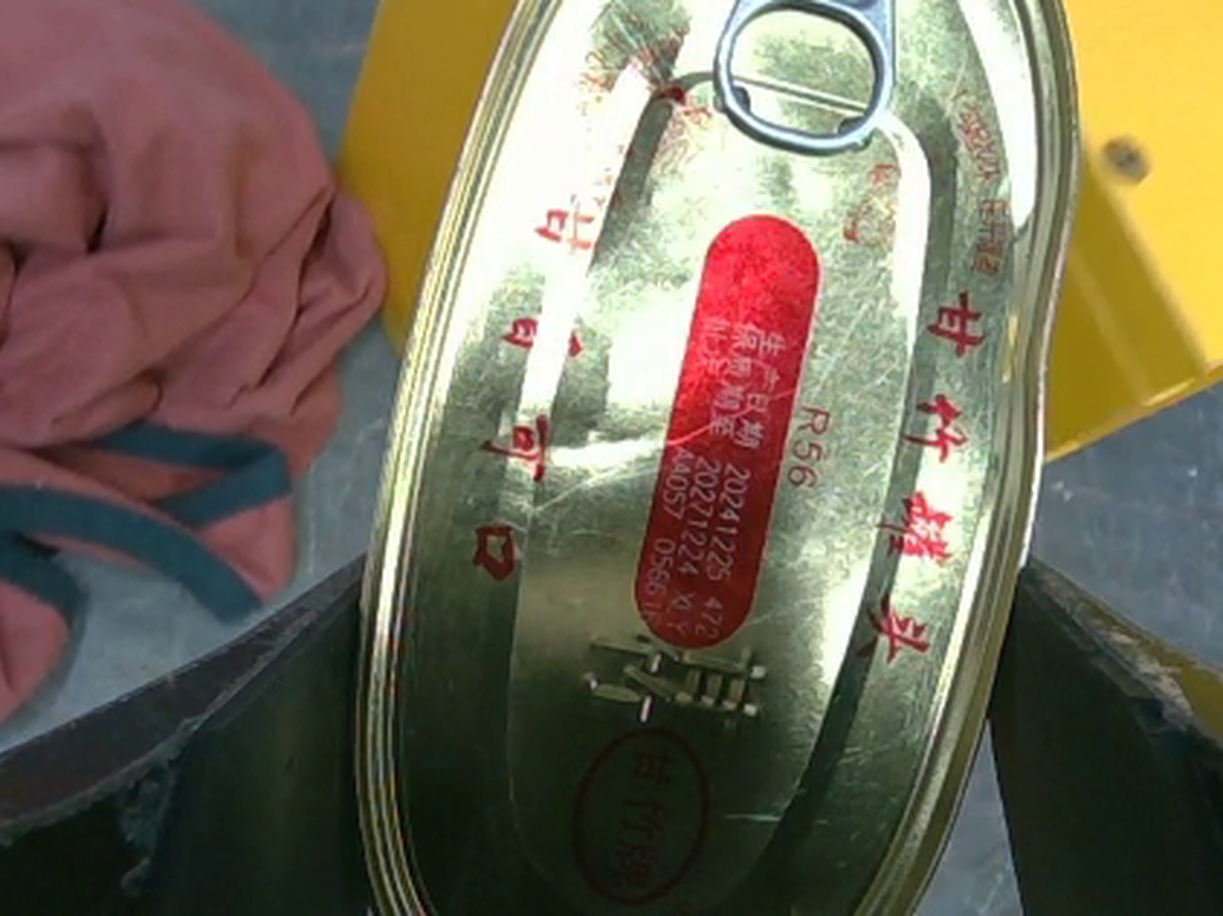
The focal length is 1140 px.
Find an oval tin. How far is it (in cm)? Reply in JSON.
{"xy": [717, 450], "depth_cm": 12.4}
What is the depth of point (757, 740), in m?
0.121
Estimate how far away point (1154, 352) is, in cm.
18.0
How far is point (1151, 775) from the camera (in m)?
0.089
